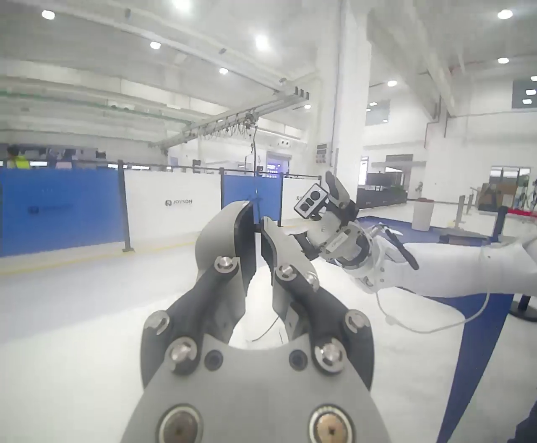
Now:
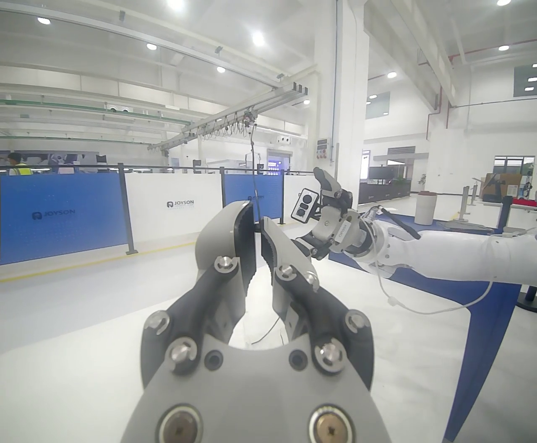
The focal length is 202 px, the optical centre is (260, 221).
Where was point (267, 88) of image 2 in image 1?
[269, 91]
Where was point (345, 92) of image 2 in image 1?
[346, 98]
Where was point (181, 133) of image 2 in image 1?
[181, 132]
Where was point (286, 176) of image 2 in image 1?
[285, 179]
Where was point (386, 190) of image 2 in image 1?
[383, 197]
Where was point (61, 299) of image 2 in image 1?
[55, 295]
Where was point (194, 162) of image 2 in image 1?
[194, 161]
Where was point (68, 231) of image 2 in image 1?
[64, 227]
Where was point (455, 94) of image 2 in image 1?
[455, 104]
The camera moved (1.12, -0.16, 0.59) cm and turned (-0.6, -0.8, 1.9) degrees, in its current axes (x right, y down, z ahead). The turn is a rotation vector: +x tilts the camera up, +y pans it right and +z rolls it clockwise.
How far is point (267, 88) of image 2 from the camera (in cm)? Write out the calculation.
Same point in image 1: (269, 91)
Lens distortion: small
Without the rotation = (269, 91) rotated by (0.6, 0.8, -1.9) degrees = (268, 88)
Disparity in x = 268 - 267 = 1 px, too small to triangulate
Depth: about 554.8 cm
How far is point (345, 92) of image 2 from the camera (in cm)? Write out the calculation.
Same point in image 1: (346, 98)
Lens distortion: small
Without the rotation = (346, 98) rotated by (0.6, 0.8, -1.9) degrees = (346, 91)
Disparity in x = 346 - 345 = 1 px, too small to triangulate
Depth: about 432.1 cm
